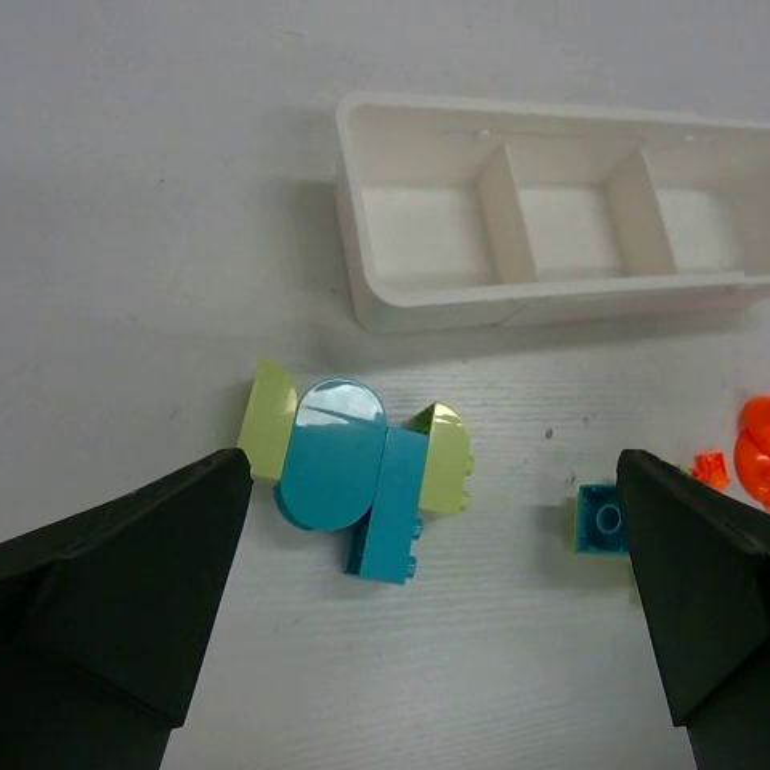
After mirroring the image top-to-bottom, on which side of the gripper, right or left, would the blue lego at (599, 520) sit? Right.
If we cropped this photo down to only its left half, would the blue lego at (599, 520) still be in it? No.
